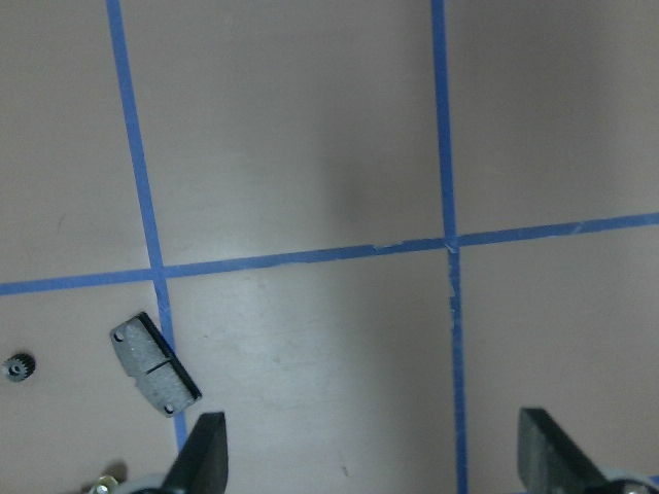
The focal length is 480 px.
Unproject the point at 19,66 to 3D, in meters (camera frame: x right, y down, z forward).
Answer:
(-0.240, -0.137, 0.359)

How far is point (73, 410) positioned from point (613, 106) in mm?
520

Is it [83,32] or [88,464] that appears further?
[88,464]

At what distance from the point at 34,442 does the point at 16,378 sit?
6.6 cm

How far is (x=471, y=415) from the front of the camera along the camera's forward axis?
0.436 m

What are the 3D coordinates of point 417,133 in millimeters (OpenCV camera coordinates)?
(63, -91, 379)

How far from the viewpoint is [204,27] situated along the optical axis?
35.7 centimetres

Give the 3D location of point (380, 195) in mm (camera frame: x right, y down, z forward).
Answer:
(34, -44, 390)

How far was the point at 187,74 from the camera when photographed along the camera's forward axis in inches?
14.36

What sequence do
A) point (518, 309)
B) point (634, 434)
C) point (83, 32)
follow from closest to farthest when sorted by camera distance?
point (83, 32) < point (518, 309) < point (634, 434)

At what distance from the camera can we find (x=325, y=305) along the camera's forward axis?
16.07 inches

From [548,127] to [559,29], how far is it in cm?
7.2

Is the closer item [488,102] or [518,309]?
[488,102]

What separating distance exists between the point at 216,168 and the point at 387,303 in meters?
0.179

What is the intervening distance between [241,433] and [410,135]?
298 mm

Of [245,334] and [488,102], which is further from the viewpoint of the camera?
[245,334]

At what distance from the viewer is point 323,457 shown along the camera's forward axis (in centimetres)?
43.9

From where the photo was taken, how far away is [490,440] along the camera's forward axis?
44.2 centimetres

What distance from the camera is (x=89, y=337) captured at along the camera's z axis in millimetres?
409

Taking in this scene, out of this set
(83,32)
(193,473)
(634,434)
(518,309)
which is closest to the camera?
(193,473)

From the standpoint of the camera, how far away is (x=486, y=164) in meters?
0.387

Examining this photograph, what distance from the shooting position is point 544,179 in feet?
1.283

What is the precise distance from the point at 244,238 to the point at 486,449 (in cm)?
29.3
